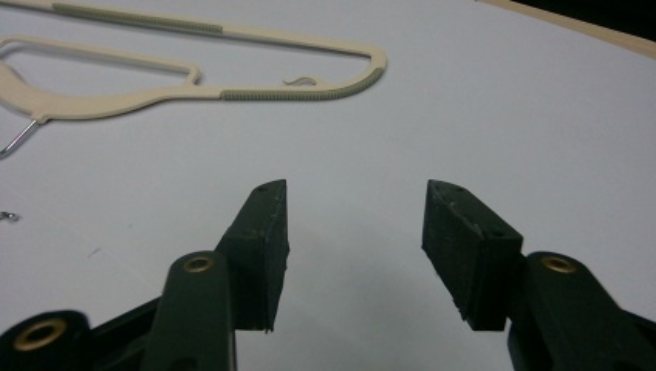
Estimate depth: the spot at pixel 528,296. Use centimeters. 6 centimeters.
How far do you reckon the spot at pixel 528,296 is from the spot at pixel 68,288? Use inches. 7 inches.
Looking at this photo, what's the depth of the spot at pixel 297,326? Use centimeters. 14 centimeters.
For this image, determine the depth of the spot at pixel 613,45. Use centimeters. 30 centimeters.
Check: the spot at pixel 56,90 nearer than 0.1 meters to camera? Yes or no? No.
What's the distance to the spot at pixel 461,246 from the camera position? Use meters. 0.08 meters.
